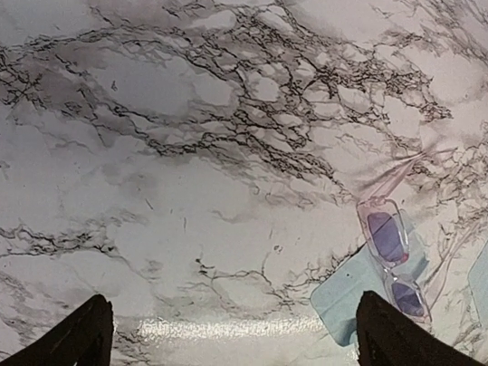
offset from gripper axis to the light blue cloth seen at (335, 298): Right by 9.3 cm, down by 13.3 cm
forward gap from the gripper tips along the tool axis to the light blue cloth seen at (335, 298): 10.7 cm
